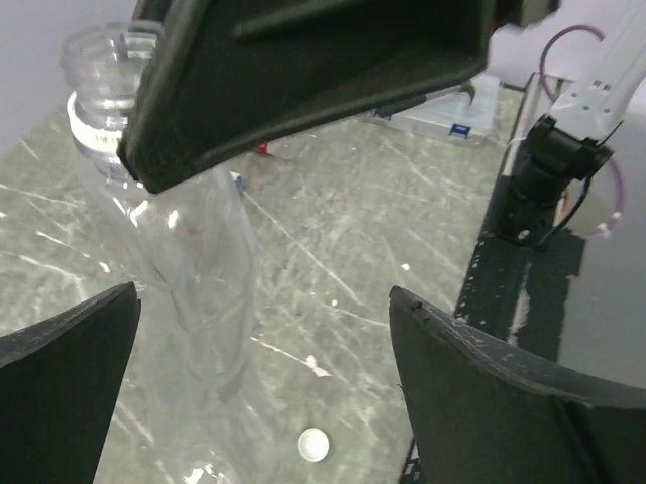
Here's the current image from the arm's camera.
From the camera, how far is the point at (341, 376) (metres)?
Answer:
0.488 metres
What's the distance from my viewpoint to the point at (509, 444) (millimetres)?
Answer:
74 millimetres
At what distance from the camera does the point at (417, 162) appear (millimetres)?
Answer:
680 millimetres
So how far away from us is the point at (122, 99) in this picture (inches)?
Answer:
3.6 inches
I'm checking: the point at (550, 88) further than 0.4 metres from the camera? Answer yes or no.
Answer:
yes
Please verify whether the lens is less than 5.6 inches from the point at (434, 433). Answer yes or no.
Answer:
yes
